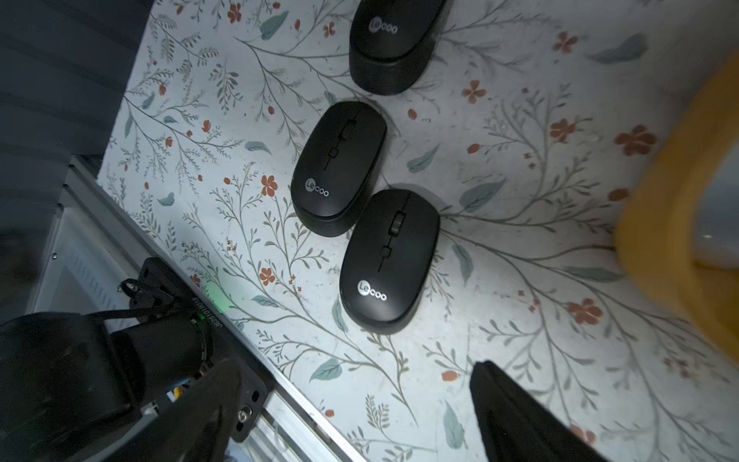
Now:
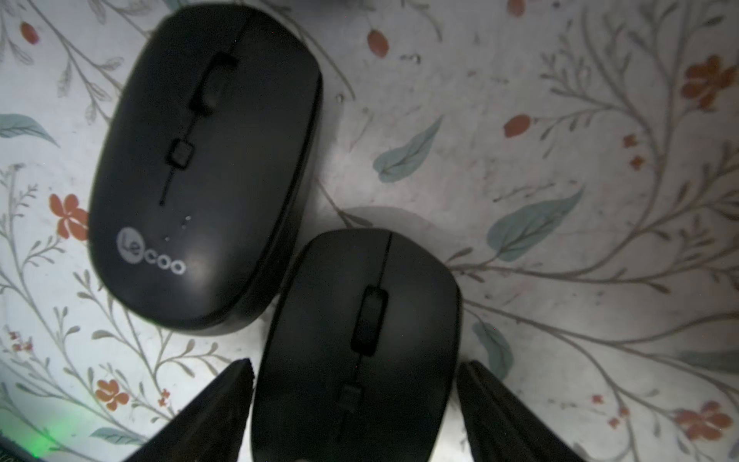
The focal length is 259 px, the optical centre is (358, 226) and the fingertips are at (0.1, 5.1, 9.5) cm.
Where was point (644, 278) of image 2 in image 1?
[541, 224]
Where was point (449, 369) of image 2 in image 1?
[431, 248]
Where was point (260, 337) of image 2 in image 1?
[345, 247]
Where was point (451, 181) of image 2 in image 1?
[443, 173]
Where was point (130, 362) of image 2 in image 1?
[280, 258]
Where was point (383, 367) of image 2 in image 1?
[400, 243]
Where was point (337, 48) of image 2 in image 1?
[395, 115]
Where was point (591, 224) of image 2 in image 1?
[511, 195]
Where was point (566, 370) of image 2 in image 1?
[503, 274]
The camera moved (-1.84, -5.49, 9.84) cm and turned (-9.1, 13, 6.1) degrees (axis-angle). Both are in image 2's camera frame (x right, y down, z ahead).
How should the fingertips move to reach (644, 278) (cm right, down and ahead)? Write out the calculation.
In image 1: (541, 224)
Lens distortion: small
Corrected for the turn = (541, 224) rotated by (9.1, -13, -6.1) degrees = (463, 170)
Parallax in x = 463 − 644 = -181 px
Pixels from centre = 463 − 358 = 105 px
Depth = (focal length × move right − pixels from centre × move ahead) ÷ parallax = (259 × (-1.84) − 105 × 9.84) ÷ (-181) = (-476.56 − 1033.2) ÷ (-181) = -1509.76 ÷ (-181) = 8.3 cm
Right of the camera = (x − centre x) × depth ÷ focal length = (644 − 358) × 8.3 ÷ 259 = 9.2 cm
Down from the camera = (y − centre y) × depth ÷ focal length = (278 − 226) × 8.3 ÷ 259 = 1.7 cm
Offset = (right, down, depth) − fingertips = (9.2, 1.7, 8.3) − (0.1, 5.1, 9.5) = (9.1, -3.4, -1.2) cm
Would the fingertips close on that exact spot? no
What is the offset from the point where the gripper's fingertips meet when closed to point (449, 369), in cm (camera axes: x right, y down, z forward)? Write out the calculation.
In image 1: (431, 248)
Lens distortion: small
Corrected for the turn = (431, 248) rotated by (9.1, -13, -6.1) degrees = (370, 202)
Parallax in y = 202 − 369 = -167 px
Pixels from centre = 202 − 226 = -24 px
Depth = (focal length × move down − pixels from centre × move ahead) ÷ parallax = (259 × (-5.49) − (-24) × 9.84) ÷ (-167) = (-1421.91 − (-236.16)) ÷ (-167) = -1185.75 ÷ (-167) = 7.1 cm
Right of the camera ≈ 2.5 cm
Down from the camera ≈ 3.7 cm
Offset = (right, down, depth) − fingertips = (2.5, 3.7, 7.1) − (0.1, 5.1, 9.5) = (2.4, -1.4, -2.4) cm
Would the fingertips close on that exact spot? no
